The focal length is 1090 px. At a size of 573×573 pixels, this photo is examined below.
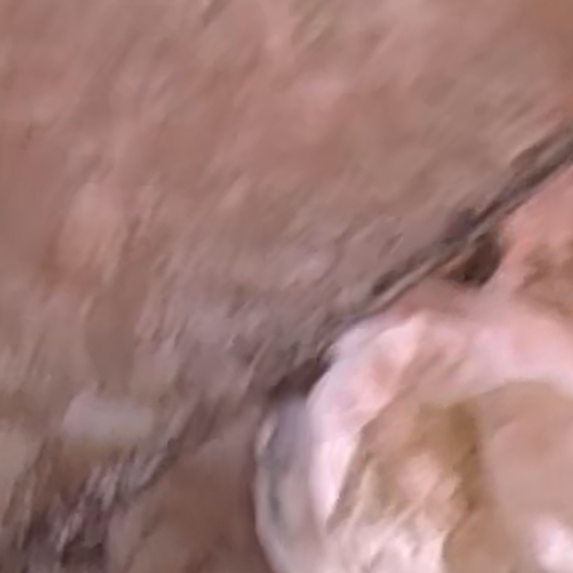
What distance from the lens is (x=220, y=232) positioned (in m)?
1.169

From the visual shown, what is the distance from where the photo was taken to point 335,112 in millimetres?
1165

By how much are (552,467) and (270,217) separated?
440 mm

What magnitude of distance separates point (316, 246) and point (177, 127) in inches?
7.75

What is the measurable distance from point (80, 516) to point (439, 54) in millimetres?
598

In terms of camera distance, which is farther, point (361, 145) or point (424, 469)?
point (361, 145)

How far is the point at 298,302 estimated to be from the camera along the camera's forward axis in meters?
1.149

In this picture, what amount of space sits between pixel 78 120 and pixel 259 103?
0.196 m

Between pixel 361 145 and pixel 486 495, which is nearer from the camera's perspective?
pixel 486 495

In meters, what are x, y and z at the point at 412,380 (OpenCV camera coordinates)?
(0.100, 0.075, 0.871)

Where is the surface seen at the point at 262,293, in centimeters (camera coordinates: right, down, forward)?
(-2.6, 0.8, 115.5)

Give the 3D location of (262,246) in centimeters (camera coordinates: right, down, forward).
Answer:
(-2.6, -4.2, 116.6)

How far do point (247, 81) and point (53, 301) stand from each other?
0.312 meters

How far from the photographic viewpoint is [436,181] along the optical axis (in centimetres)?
116.5

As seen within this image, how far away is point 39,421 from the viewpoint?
114.3cm

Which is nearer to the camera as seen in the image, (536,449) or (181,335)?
(536,449)

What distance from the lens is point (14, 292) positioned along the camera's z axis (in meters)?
1.154

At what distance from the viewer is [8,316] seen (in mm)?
1149

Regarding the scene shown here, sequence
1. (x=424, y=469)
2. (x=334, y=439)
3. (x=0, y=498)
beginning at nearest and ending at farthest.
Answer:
1. (x=334, y=439)
2. (x=424, y=469)
3. (x=0, y=498)

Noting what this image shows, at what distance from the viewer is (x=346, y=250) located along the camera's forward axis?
1.159m

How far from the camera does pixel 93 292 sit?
3.802ft

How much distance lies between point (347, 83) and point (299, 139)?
7.6 centimetres

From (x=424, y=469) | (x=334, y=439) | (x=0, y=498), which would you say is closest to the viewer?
(x=334, y=439)
